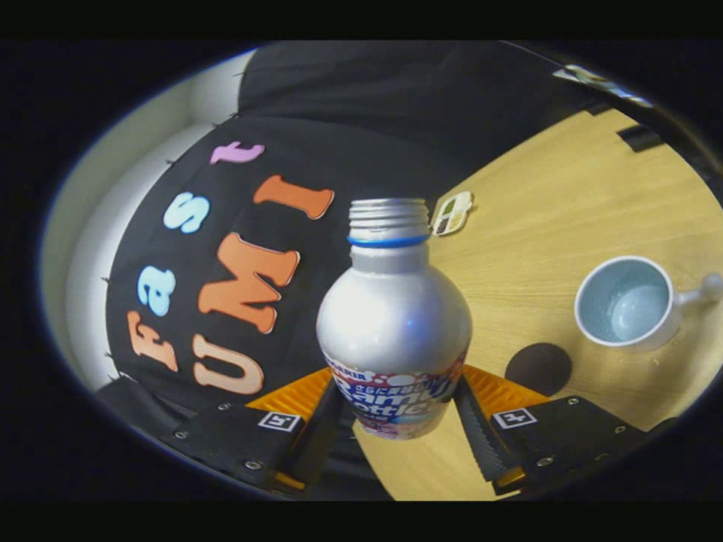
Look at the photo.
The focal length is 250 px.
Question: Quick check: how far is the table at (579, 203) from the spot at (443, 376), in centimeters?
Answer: 26

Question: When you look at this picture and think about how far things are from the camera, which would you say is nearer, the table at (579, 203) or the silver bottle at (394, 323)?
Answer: silver bottle

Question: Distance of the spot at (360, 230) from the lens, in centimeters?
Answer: 8

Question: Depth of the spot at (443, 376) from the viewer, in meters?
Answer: 0.08

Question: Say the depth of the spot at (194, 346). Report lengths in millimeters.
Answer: 578

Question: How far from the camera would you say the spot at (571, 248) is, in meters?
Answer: 0.18

